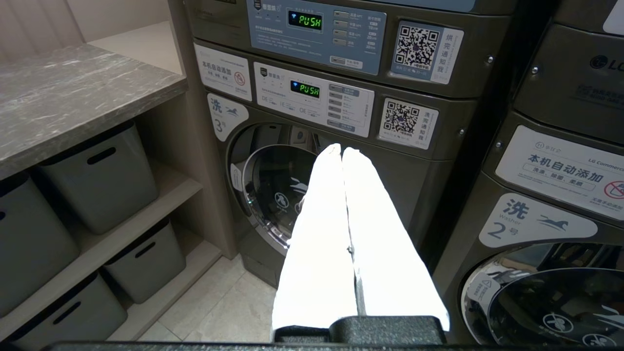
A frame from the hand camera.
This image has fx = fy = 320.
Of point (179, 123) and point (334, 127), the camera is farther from point (179, 123).
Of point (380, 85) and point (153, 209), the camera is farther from point (153, 209).
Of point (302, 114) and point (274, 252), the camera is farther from point (274, 252).
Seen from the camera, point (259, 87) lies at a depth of 720 mm.
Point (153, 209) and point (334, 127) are 715 mm apart.
